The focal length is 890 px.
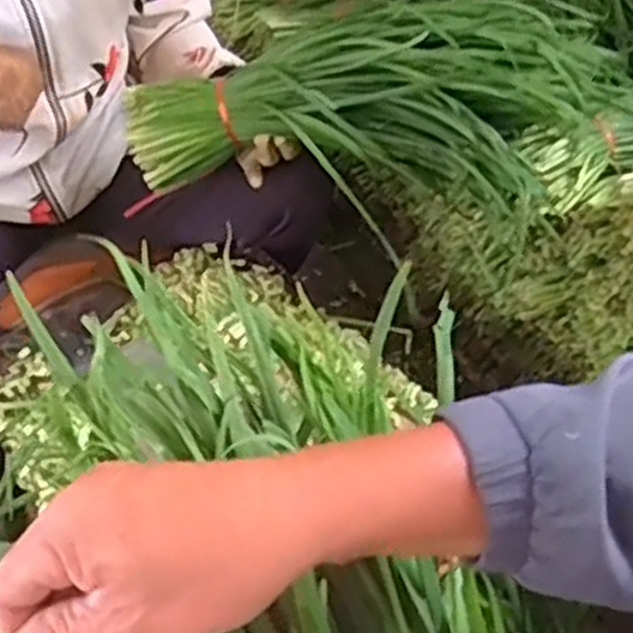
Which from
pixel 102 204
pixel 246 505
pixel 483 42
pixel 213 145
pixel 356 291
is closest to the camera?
pixel 246 505

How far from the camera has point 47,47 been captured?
0.98m

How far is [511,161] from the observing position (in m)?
0.88

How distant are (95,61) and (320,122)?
0.31 m

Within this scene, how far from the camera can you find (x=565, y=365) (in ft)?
3.58

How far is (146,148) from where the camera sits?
38.64 inches

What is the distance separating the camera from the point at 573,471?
328 millimetres

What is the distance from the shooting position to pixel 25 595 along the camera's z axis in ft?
1.09

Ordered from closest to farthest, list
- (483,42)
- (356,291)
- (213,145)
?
1. (483,42)
2. (213,145)
3. (356,291)

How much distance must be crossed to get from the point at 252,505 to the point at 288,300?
713mm

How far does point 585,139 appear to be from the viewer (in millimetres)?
907

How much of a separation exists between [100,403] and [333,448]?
6.36 inches

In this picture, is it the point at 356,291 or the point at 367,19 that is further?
the point at 356,291

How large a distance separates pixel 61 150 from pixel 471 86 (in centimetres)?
48.3

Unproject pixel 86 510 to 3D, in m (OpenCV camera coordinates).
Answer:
(-0.085, 0.071, 0.325)

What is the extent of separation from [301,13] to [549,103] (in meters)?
0.71

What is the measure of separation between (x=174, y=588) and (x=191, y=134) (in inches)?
28.31

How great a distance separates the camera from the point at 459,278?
118.1 cm

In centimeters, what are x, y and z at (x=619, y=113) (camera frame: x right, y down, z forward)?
(31.5, -21.1, 92.7)

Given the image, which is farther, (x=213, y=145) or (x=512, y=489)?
(x=213, y=145)

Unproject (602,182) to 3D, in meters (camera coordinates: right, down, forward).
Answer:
(0.298, -0.139, 0.929)

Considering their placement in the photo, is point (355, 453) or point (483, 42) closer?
point (355, 453)

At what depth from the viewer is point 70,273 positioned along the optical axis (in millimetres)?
1132
